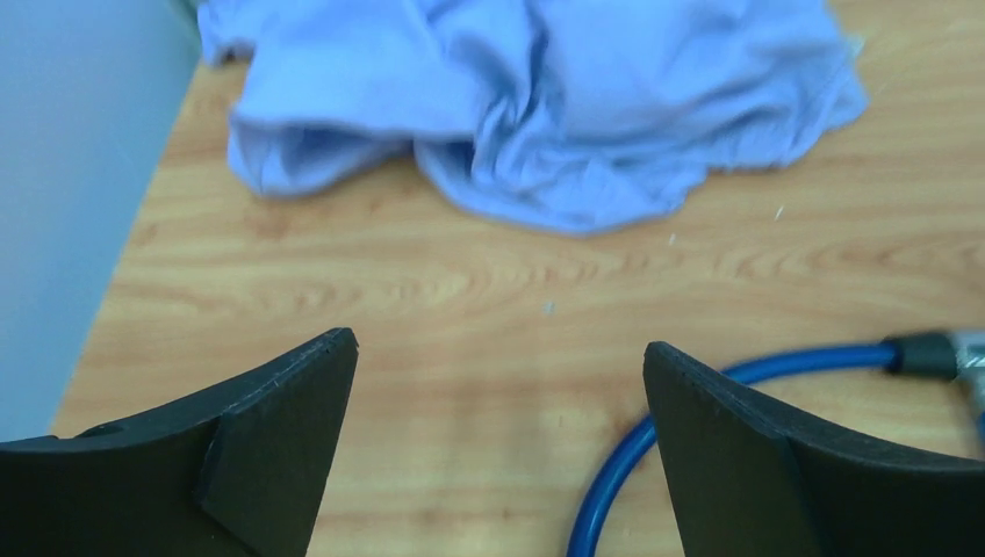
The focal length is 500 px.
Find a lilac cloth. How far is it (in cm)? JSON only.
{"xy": [569, 107], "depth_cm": 27.2}
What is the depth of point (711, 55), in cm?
27.1
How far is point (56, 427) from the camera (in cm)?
28.3
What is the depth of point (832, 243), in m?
0.277
